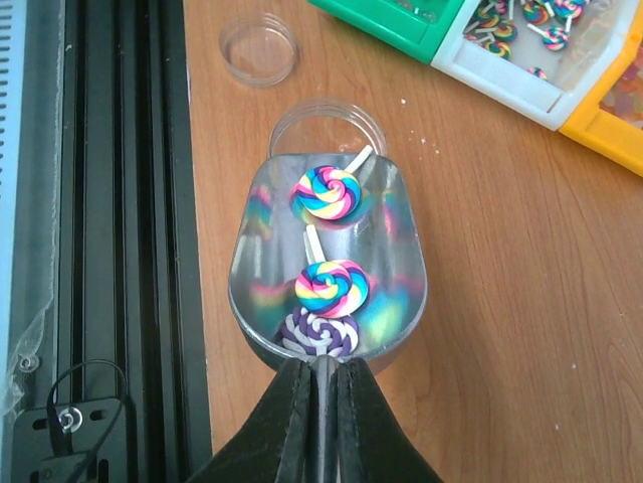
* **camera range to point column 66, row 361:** 27 centimeters.
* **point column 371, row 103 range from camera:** 35 centimeters.
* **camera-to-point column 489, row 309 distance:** 31 centimeters.
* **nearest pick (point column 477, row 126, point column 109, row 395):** Point column 109, row 395.
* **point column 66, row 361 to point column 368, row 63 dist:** 34 centimeters.
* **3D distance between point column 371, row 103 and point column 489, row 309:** 20 centimeters.
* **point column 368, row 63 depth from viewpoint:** 36 centimeters.
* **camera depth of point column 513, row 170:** 35 centimeters.
